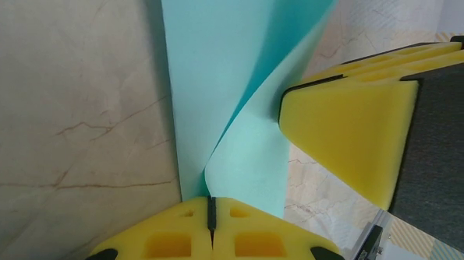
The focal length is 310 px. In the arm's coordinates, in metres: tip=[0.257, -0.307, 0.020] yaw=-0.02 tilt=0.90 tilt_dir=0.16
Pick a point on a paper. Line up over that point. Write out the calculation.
Paper: pixel (246, 8)
Where the gripper would land: (203, 209)
Error right in the image ~ 0.014 m
Error up in the image ~ 0.059 m
Image right, in the arm's axes = (cos(yaw), sin(yaw)) = (cos(-0.02), sin(-0.02)) = (1.000, -0.020)
Image up, in the arm's axes = (-sin(yaw), cos(yaw)) = (0.020, 1.000)
Move = error right * image right + error up * image up = 0.014 * (1.000, -0.020) + 0.059 * (0.020, 1.000) = (0.015, 0.059) m
Target = tip + move = (0.257, -0.307) + (0.015, 0.059) = (0.272, -0.248) m
Length of the move = sqrt(0.015**2 + 0.059**2) = 0.061 m
Lined up before moving (within 0.02 m)? 0.061 >= 0.02, so no
